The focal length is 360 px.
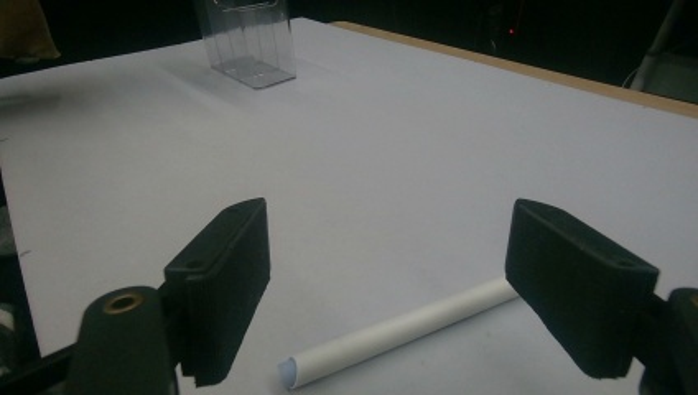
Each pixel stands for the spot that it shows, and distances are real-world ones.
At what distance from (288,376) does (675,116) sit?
1.412 ft

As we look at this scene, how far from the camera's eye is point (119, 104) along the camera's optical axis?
0.393 m

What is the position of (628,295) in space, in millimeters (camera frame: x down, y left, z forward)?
(18, -51, 65)

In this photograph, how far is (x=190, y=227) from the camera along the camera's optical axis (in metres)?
0.233

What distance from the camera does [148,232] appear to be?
230mm

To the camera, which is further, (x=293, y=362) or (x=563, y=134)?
(x=563, y=134)

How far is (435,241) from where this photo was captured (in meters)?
0.220

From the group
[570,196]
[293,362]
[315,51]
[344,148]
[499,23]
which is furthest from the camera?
[499,23]

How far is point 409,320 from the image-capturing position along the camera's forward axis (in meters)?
0.166

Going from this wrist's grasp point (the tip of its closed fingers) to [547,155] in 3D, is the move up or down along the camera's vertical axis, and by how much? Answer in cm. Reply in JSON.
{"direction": "up", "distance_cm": 4.1}

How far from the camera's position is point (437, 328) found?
0.169 m

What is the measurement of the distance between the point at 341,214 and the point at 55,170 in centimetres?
24.2

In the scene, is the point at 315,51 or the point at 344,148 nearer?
the point at 344,148

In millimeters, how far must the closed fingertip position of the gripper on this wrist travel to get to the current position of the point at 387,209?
132

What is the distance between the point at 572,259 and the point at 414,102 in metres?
0.331

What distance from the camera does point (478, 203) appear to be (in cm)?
24.9

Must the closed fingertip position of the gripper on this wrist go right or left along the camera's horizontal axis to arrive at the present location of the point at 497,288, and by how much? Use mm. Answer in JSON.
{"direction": "right", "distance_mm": 66}

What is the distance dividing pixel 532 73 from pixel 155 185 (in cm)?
48.3

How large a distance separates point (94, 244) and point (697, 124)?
50.9 cm

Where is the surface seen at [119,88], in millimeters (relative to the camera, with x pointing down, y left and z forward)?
(-132, 278, 431)

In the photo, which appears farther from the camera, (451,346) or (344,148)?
(344,148)

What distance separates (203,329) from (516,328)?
0.157 m

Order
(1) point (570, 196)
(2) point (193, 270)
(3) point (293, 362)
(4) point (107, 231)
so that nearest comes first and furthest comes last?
(2) point (193, 270) → (3) point (293, 362) → (4) point (107, 231) → (1) point (570, 196)

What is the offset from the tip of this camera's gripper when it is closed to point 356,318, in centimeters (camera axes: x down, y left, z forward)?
(5.4, 0.5, 6.6)

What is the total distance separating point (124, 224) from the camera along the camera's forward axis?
9.28 inches

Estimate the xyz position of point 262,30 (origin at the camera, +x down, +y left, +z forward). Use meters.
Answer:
(-0.189, 0.097, 0.403)

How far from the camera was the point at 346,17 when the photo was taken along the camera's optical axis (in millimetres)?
1367
